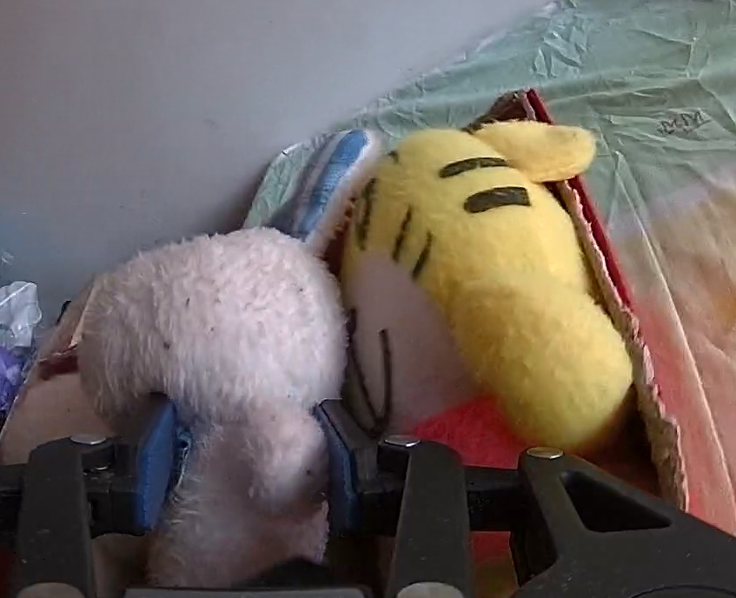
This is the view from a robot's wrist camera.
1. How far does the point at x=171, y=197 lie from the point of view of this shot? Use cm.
I'd say 75.6 centimeters.
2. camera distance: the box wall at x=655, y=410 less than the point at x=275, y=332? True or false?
True.
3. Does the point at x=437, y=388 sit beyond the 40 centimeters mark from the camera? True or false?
False.
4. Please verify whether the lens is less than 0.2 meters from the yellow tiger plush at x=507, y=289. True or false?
True.
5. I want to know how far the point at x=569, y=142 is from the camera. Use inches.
Estimated at 6.5 inches.
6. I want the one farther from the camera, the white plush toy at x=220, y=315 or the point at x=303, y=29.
The point at x=303, y=29, it's more distant.
